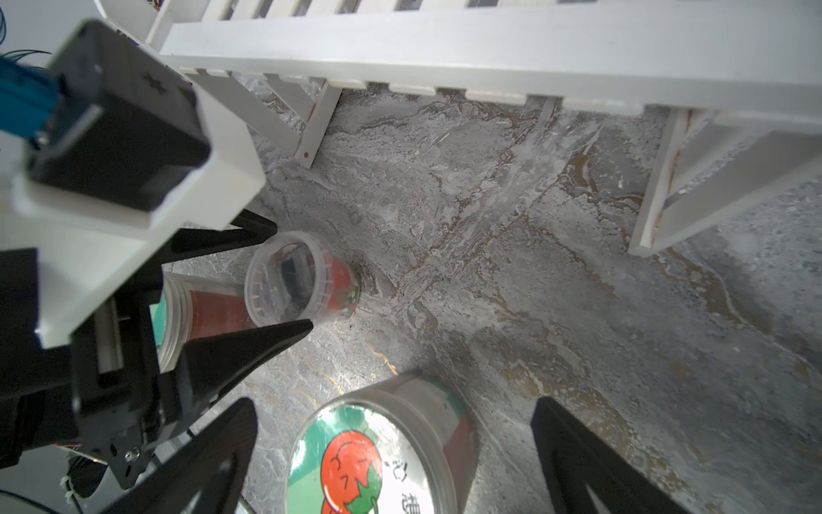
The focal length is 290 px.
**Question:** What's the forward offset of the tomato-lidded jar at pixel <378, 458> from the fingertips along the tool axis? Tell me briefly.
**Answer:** The axial distance from the jaws to the tomato-lidded jar at pixel <378, 458> is 1.4 centimetres.

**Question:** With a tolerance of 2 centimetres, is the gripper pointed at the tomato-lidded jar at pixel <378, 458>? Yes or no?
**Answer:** no

